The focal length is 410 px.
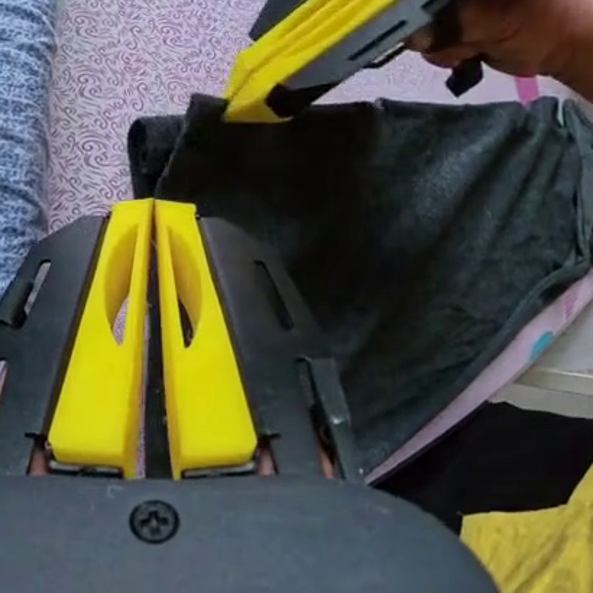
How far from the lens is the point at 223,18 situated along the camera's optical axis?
27.5cm

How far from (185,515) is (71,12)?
300 mm

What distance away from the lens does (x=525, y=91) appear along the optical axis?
642 millimetres

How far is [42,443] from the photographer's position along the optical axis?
0.060m

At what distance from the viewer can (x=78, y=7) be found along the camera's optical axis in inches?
8.05

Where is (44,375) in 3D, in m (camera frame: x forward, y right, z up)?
(0.066, -0.045, -0.017)

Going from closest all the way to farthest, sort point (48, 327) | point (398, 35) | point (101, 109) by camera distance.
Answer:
point (48, 327), point (398, 35), point (101, 109)

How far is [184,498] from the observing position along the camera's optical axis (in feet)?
0.177

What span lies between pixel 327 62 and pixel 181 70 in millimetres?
172

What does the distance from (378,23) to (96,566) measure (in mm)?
168

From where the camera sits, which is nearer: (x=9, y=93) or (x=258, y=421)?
(x=258, y=421)

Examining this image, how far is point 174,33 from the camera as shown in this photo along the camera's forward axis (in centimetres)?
25.2

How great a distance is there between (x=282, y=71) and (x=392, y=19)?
0.047m

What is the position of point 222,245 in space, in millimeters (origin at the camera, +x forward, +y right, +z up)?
(103, -19, 13)

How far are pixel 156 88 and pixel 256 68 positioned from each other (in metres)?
0.138

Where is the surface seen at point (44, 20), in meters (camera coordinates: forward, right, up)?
(0.144, -0.120, 0.137)

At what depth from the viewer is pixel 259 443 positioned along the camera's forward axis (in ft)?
0.238

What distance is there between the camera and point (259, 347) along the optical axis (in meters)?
0.084

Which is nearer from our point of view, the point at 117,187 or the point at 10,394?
the point at 10,394

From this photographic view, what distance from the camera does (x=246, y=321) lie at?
88mm

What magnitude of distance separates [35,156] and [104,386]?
145mm

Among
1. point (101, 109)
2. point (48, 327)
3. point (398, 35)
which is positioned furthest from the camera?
point (101, 109)

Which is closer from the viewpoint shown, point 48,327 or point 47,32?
point 48,327
